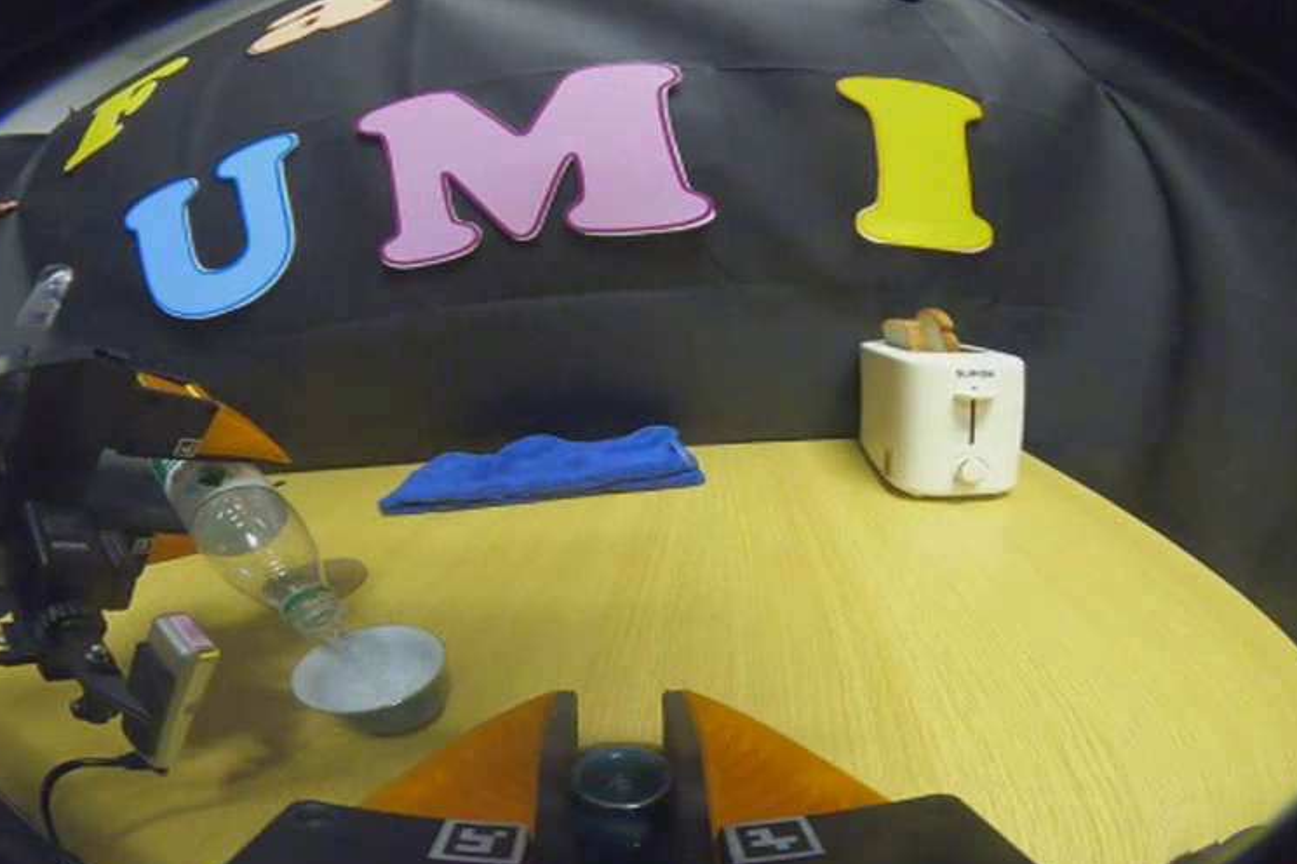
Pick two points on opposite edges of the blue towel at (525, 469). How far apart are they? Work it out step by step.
Physical size ~ 33.3 cm
Opposite edges: (402, 482), (687, 452)
Size in pixels = sqrt((687 - 402)**2 + (482 - 452)**2) = 287 px
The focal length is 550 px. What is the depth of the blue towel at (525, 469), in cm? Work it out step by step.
Distance from the camera = focal length * physical size / size in pixels = 550 * 33.3 / 287 = 63.8 cm
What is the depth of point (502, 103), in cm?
45.6
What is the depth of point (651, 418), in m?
0.657
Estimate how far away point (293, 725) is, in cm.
26.2
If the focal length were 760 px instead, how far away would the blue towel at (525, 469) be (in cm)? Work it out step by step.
Distance from the camera = focal length * physical size / size in pixels = 760 * 33.3 / 287 = 88.2 cm
